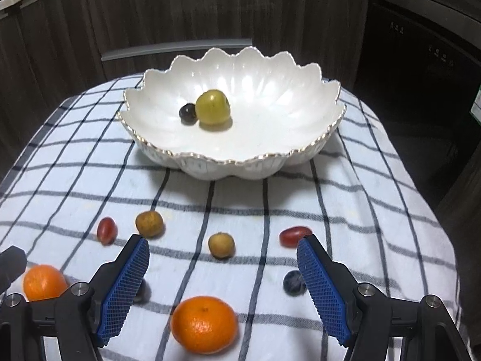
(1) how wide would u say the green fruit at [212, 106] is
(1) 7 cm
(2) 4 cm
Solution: 2
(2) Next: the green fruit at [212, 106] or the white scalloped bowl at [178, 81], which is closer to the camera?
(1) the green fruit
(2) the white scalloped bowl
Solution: 1
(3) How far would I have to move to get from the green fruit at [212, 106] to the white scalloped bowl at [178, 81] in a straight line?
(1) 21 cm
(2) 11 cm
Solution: 2
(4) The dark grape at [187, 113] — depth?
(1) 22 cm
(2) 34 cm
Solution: 2
